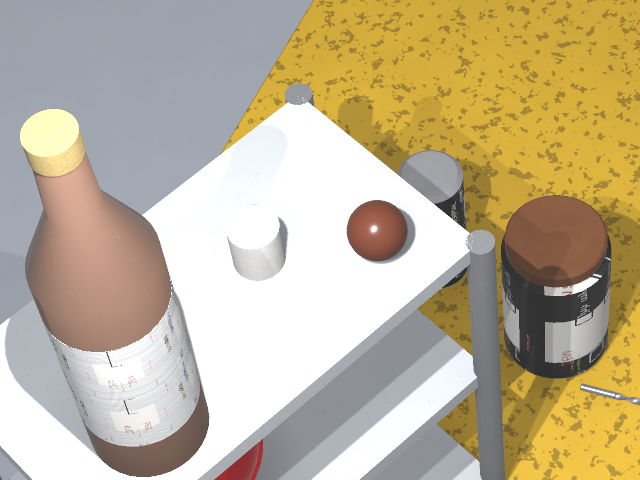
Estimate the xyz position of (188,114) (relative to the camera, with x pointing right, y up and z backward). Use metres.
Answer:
(-0.193, 0.184, -2.905)

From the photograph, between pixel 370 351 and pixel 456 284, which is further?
pixel 456 284

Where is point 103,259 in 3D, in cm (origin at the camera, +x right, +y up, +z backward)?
(-11.5, -1.0, -105.2)

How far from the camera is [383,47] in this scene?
1.839 metres

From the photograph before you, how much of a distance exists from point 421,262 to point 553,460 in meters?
0.354

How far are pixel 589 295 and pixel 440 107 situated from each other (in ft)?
1.076

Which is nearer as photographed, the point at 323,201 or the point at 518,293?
the point at 323,201

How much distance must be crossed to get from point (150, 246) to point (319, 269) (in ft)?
0.774

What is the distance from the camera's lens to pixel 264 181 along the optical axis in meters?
1.340

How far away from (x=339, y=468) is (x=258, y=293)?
17.4 centimetres

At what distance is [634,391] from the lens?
1.610 m

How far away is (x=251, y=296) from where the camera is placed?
1.289m

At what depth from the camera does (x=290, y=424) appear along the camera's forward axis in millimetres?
1420

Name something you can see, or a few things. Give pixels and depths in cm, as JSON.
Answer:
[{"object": "cylinder", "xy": [256, 242], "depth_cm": 126.6}, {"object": "jar", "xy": [556, 286], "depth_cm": 150.9}]

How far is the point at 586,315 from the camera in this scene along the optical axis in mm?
1548

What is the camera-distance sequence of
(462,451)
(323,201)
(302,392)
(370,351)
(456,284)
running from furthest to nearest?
(456,284) → (462,451) → (370,351) → (323,201) → (302,392)

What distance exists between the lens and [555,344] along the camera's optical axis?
157.3 cm

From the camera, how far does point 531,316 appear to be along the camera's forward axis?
1.549m
